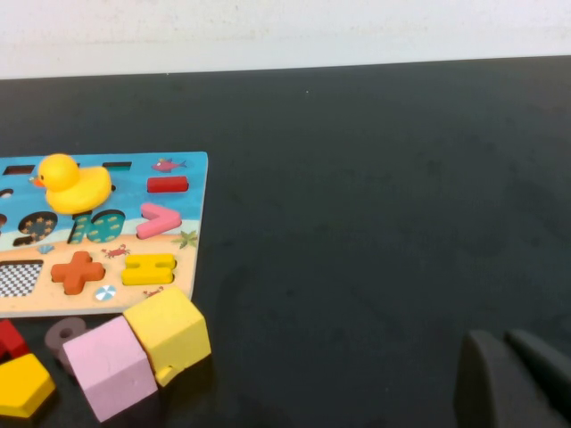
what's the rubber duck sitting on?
The duck is sitting on the colorful puzzle board.
does the board at (192, 192) exceed 51 cm in distance from the camera
no
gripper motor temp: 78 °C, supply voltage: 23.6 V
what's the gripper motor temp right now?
The gripper motor is at 78 °C.
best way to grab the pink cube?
Close the gripper gently on two opposite side faces, keeping clear of the yellow block next to it.
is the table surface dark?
Yes, it's dark.
